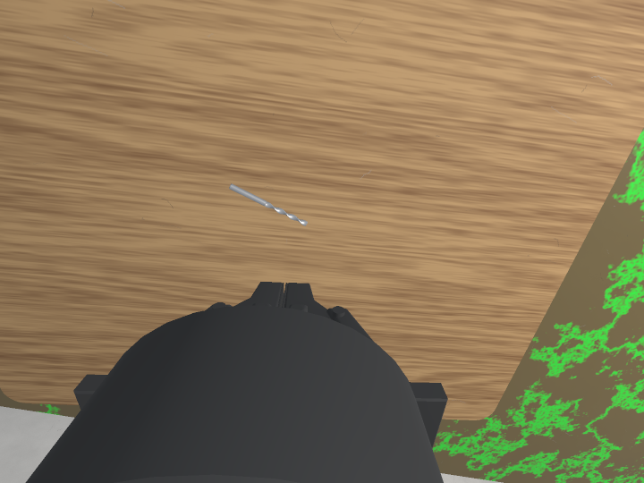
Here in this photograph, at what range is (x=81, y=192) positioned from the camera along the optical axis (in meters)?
0.214

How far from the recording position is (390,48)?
187 mm

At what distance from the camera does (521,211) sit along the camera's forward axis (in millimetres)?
236

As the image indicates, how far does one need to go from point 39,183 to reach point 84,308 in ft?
0.339

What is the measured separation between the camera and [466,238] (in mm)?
244

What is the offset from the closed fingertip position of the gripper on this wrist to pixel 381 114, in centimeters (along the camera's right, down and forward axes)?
(5.5, -10.8, 6.7)

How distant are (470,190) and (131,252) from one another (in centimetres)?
25.9

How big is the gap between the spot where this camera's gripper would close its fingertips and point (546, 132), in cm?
21.2

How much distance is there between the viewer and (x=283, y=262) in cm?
24.5

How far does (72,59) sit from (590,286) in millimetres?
418

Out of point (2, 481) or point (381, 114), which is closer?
point (381, 114)

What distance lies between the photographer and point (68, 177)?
209mm

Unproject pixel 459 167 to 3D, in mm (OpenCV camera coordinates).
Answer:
(97, -52, 220)

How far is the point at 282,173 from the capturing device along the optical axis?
0.706 ft

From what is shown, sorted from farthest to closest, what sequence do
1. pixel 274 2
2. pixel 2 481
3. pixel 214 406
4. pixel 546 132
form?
pixel 2 481 → pixel 546 132 → pixel 274 2 → pixel 214 406

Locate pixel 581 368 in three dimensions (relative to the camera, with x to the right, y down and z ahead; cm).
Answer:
(26.3, 12.8, 31.3)

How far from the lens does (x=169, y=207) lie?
22.1 cm

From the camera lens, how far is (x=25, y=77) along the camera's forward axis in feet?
0.602

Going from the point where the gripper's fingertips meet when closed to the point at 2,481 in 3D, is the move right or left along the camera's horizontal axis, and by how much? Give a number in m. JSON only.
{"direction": "left", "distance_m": 0.421}

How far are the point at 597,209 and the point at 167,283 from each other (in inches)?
13.45

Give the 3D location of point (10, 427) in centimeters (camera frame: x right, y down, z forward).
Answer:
(-48.2, 28.7, 47.8)

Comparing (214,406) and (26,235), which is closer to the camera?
(214,406)

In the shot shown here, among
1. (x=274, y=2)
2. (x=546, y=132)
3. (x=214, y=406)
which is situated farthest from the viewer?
(x=546, y=132)

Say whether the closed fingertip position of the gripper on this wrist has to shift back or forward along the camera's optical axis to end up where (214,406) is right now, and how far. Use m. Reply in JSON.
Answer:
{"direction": "back", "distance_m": 0.092}

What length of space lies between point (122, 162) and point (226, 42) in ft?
0.340
